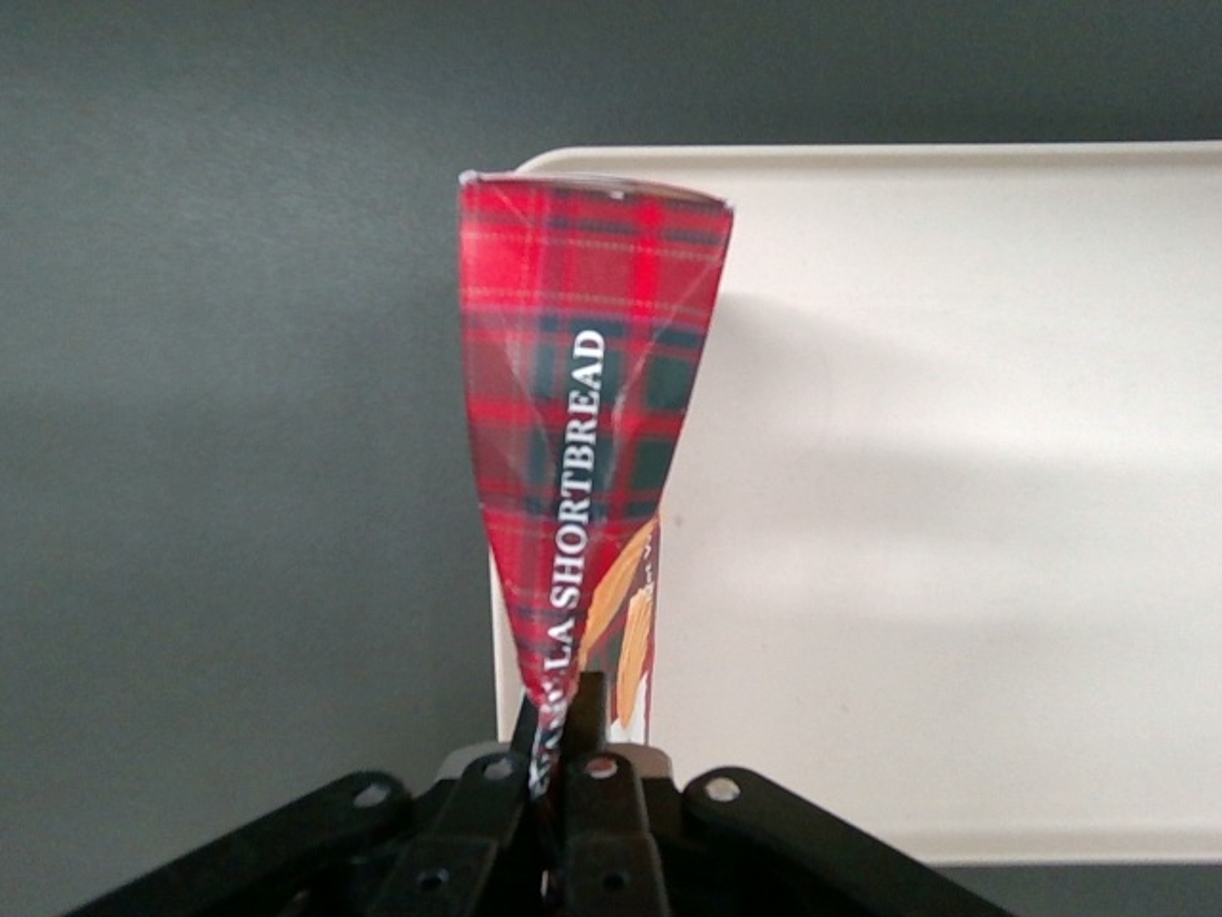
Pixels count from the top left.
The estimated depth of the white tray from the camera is twenty-seven centimetres.
